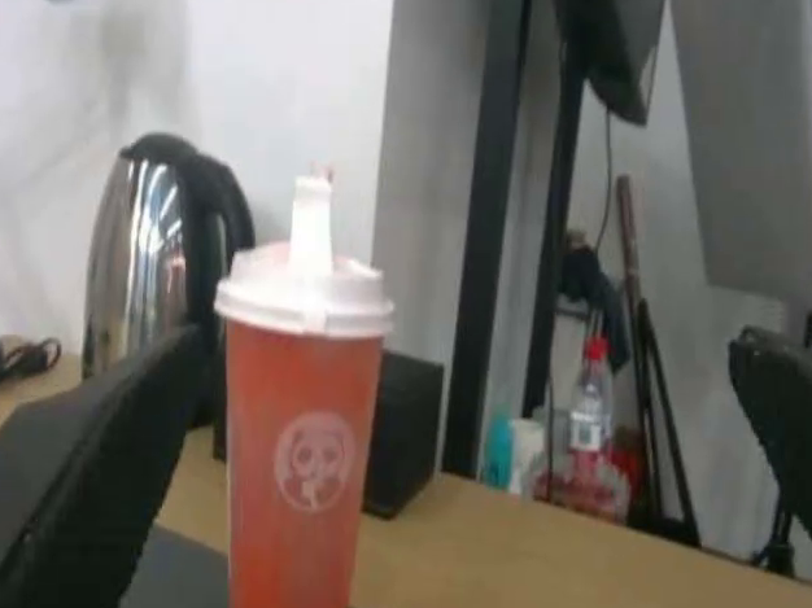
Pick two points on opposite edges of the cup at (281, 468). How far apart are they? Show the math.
Real size ≈ 6.7 cm
Edges: (228, 470), (367, 465)
Apparent size = √((367 − 228)² + (470 − 465)²) = 139 px
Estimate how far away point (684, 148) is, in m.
2.47
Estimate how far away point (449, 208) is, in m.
0.89
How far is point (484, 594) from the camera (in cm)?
49.4
